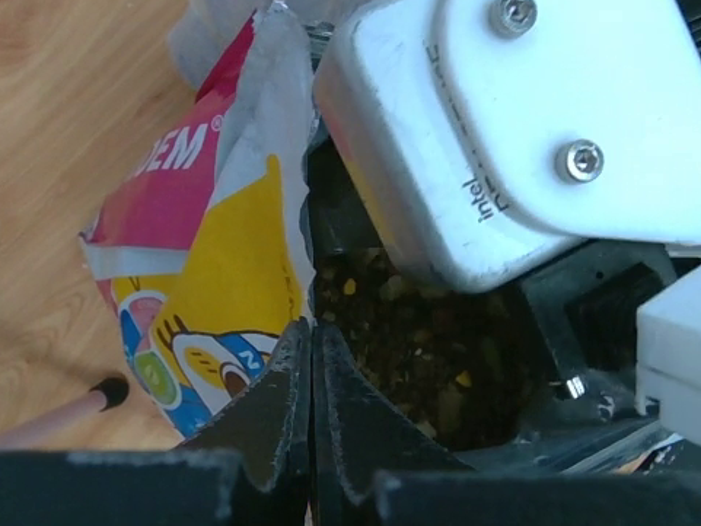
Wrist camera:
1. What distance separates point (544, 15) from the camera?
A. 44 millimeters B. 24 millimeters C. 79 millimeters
C
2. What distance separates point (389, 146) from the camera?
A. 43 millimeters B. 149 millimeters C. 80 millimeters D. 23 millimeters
C
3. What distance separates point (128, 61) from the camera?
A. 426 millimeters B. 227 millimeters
A
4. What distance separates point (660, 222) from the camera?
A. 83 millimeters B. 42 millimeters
A
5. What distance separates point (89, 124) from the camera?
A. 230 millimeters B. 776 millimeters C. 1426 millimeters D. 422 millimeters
D
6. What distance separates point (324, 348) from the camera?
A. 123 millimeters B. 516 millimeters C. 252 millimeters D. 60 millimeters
A
